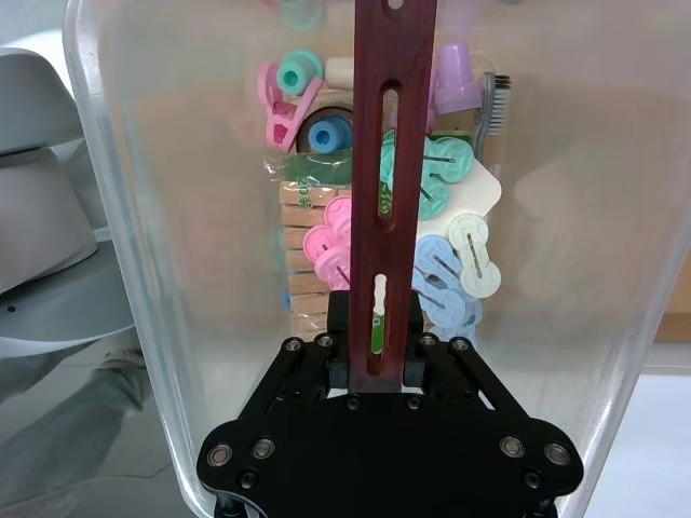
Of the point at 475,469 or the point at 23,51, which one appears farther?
the point at 23,51

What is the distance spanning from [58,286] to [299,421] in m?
0.386

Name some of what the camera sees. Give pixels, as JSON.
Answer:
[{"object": "handle", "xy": [394, 162]}]

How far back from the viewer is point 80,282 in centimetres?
41.1

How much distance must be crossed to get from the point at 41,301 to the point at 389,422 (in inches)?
15.87

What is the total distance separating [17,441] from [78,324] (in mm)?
790

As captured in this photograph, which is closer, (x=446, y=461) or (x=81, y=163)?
(x=446, y=461)

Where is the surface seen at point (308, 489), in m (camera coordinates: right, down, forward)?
(-0.008, 0.055, 0.100)

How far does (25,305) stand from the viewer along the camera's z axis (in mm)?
388

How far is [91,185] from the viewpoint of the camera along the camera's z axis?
22.12 inches

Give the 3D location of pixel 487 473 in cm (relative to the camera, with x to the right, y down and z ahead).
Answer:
(3.5, 5.3, 10.3)

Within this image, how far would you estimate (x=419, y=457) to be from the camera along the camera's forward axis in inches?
4.24

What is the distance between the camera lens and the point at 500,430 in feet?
0.377

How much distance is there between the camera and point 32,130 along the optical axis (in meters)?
0.373

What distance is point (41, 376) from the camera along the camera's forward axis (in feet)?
3.070

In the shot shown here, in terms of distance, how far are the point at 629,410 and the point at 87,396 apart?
1149 mm

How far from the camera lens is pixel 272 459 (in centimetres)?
10.8

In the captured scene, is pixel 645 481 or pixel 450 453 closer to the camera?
pixel 450 453
